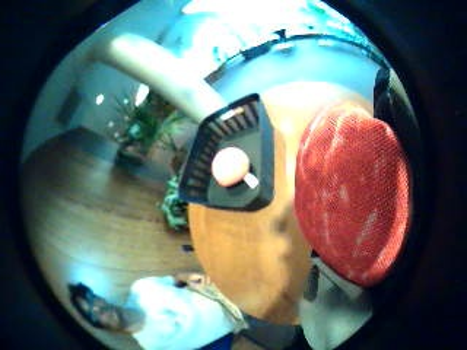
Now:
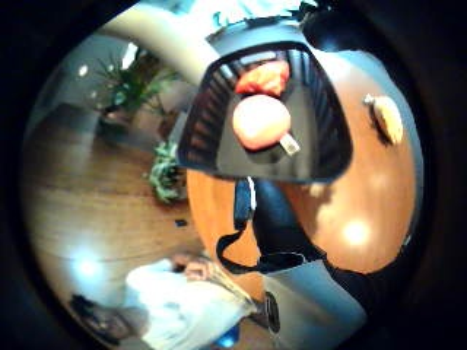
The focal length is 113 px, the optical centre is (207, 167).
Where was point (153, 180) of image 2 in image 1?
[165, 208]
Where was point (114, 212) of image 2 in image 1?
[128, 233]
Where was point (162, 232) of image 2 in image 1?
[170, 255]
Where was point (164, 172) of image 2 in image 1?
[174, 202]
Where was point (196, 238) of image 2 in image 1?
[201, 263]
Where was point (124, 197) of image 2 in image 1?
[139, 221]
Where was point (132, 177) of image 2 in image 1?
[146, 205]
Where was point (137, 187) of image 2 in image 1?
[151, 214]
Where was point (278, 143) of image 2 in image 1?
[242, 181]
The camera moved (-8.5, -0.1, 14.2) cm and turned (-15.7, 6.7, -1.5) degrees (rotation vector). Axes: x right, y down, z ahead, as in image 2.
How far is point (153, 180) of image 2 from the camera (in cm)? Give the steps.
Same point in image 1: (165, 208)
Lens distortion: small
Corrected for the turn = (165, 208) rotated by (15.7, -6.7, 1.5) degrees = (151, 175)
Parallax in y = 175 - 180 = -5 px, too small to triangulate
Estimated depth ≈ 97.3 cm
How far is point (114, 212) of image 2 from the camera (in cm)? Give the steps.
Same point in image 1: (128, 233)
Lens distortion: too large to triangulate
Estimated depth ≈ 67.8 cm
